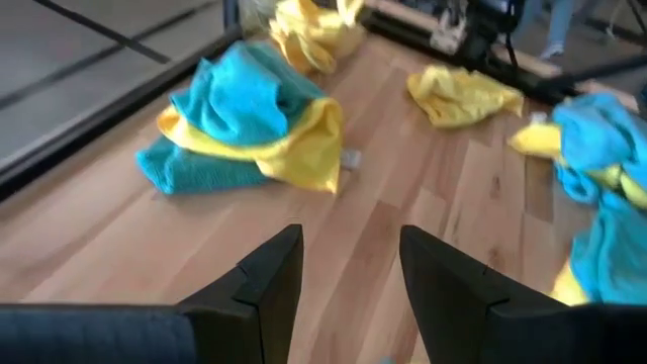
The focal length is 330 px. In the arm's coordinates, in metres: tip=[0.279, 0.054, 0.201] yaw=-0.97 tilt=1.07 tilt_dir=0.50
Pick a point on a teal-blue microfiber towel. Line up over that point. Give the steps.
Teal-blue microfiber towel: at (244, 102)
Where the gripper would land: below the picture
Gap right in the picture ≈ -0.078 m
Gap up in the picture ≈ 0.236 m
Picture right, in the arm's axes = (cos(yaw), sin(yaw)) = (cos(-0.97), sin(-0.97)) = (0.565, -0.825)
Picture up, in the arm's axes = (-sin(yaw), cos(yaw)) = (0.825, 0.565)
Move = gap right × picture right + gap up × picture up = -0.078 × (0.565, -0.825) + 0.236 × (0.825, 0.565) = (0.151, 0.198) m
Goal = tip + move = (0.279, 0.054) + (0.151, 0.198) = (0.430, 0.252) m
Length of the move = √(0.151² + 0.198²) = 0.249 m
Already lined up (within 0.02 m)? 0.249 ≥ 0.02, so no
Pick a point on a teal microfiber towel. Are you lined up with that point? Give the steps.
Teal microfiber towel: at (183, 172)
Where the gripper would land: below the picture
Gap right in the picture ≈ -0.131 m
Gap up in the picture ≈ 0.175 m
Picture right, in the arm's axes = (cos(yaw), sin(yaw)) = (cos(-0.97), sin(-0.97)) = (0.565, -0.825)
Picture up, in the arm's axes = (-sin(yaw), cos(yaw)) = (0.825, 0.565)
Move = gap right × picture right + gap up × picture up = -0.131 × (0.565, -0.825) + 0.175 × (0.825, 0.565) = (0.070, 0.207) m
Goal = tip + move = (0.279, 0.054) + (0.070, 0.207) = (0.349, 0.261) m
Length of the move = √(0.070² + 0.207²) = 0.219 m
Lined up (within 0.02 m)? 0.219 ≥ 0.02, so no
